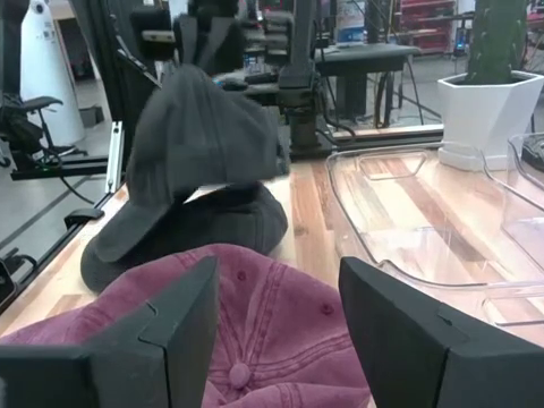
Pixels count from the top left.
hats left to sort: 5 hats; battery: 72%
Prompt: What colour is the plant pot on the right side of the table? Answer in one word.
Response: White

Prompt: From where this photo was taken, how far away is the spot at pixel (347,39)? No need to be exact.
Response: 1508 millimetres

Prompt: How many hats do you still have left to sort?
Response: 5 hats

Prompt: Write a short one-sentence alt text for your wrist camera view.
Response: A robot gripper is over a reddish cap on a wooden table while another arm holds up a dark grey cap near a clear plastic bin.

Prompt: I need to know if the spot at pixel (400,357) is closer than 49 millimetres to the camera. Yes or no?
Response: No

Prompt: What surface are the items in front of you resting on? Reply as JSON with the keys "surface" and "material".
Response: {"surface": "table", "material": "wood"}

